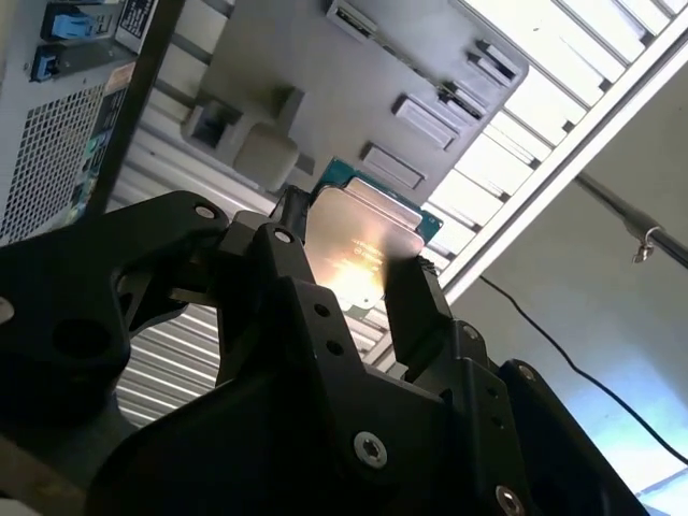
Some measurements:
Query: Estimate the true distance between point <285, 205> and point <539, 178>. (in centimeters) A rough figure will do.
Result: 33 cm
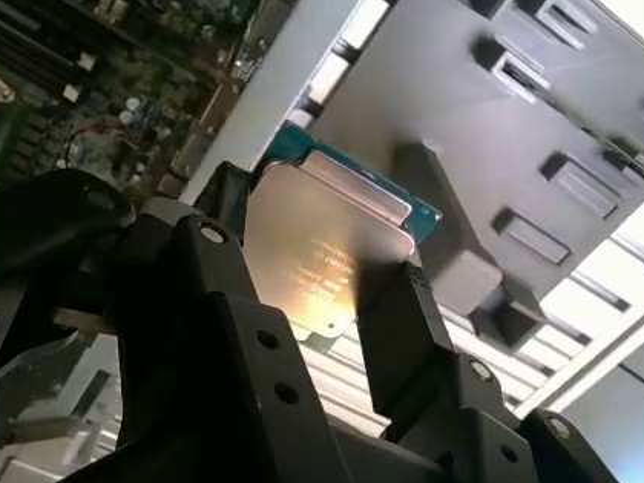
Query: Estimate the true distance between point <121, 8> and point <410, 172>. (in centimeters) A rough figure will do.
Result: 19 cm
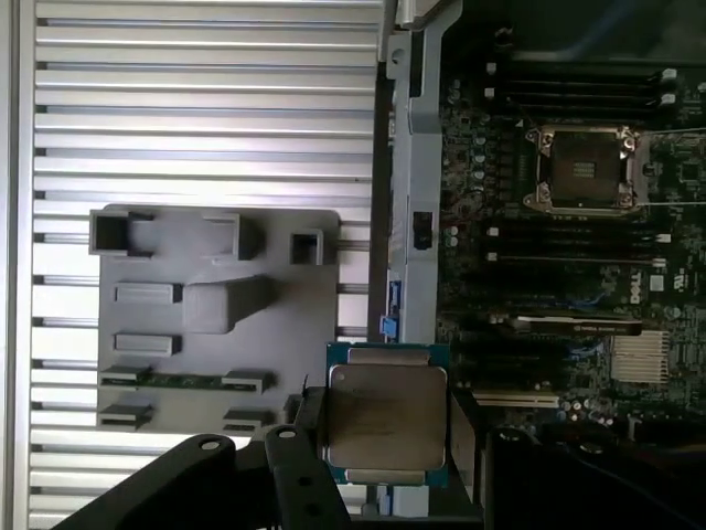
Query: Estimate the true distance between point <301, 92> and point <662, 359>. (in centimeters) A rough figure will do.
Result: 39 cm
